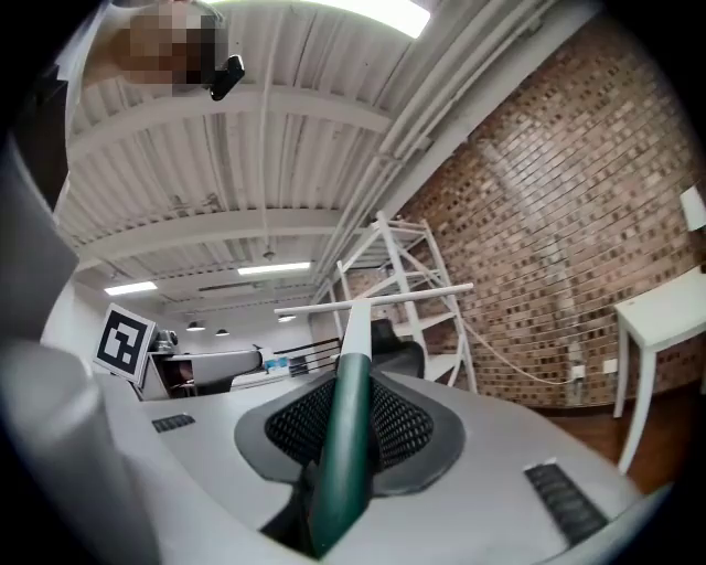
The camera is separated from the squeegee at (356,354) by 0.11 metres.
The scene depth at the spot at pixel (397,202) is 1.91 metres.
From the lens, the spot at pixel (274,295) is about 3.98 metres away.
Straight-line distance, the squeegee at (356,354) to the spot at pixel (211,345): 4.74 metres.
The depth of the spot at pixel (405,414) is 0.06 metres.
In camera coordinates, the spot at pixel (274,332) has a depth of 3.89 metres.
